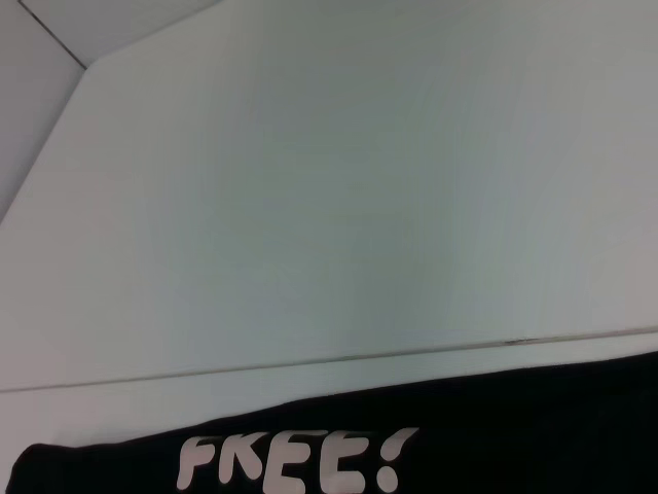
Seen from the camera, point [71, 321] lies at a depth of 63.3 cm.
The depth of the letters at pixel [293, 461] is 36.8 cm.
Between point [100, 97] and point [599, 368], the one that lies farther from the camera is point [100, 97].
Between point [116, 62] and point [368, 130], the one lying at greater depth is point [116, 62].
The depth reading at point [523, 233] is 41.4 cm.
